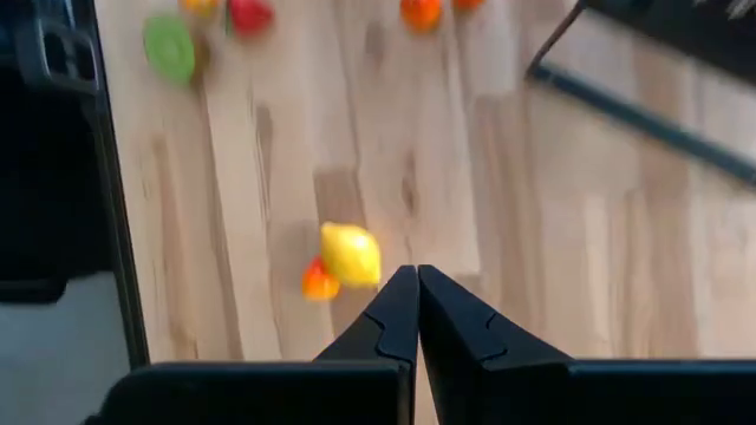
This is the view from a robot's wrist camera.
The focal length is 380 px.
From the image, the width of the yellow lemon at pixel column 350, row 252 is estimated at 4.5 cm.
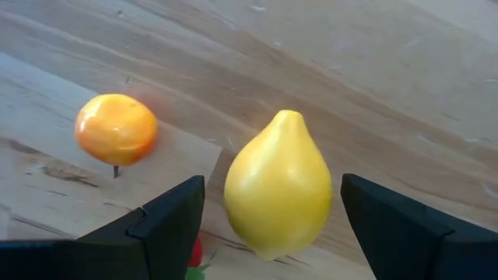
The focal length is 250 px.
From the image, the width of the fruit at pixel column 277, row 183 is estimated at 4.2 cm.
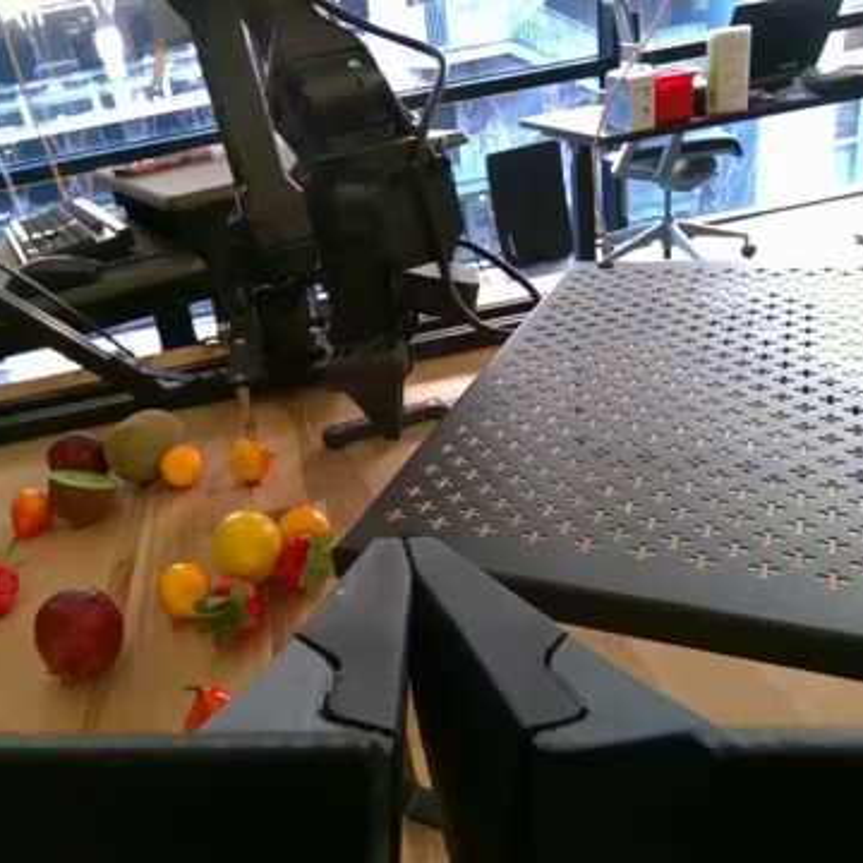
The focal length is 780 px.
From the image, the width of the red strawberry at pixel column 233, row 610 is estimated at 3.2 cm.
